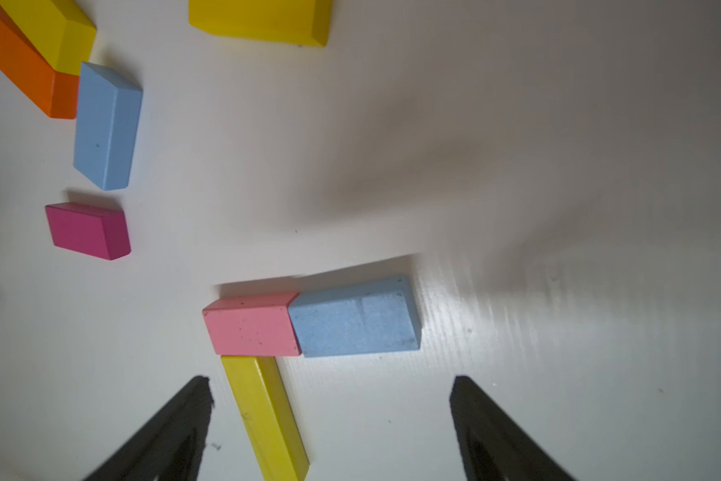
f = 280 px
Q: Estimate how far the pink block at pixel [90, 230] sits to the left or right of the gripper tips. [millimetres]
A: 155 millimetres to the left, more or less.
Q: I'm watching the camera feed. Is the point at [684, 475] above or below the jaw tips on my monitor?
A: The point at [684, 475] appears below the jaw tips in the camera image.
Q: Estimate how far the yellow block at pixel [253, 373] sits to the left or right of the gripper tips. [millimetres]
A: 44 millimetres to the left, more or less.
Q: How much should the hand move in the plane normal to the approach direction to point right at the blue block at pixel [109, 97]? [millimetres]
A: Shift 117 millimetres to the left and 85 millimetres up.
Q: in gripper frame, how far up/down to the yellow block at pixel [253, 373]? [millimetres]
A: You'd move 52 millimetres down.
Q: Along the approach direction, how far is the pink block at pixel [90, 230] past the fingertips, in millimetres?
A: Still 100 millimetres.
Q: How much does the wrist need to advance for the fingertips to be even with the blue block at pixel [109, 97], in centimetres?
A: Still 10.1 centimetres.
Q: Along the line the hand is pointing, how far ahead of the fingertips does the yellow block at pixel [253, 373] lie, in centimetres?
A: The yellow block at pixel [253, 373]: 5.1 centimetres.
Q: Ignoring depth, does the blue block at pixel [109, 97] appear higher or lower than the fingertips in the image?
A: The blue block at pixel [109, 97] is higher in the image.
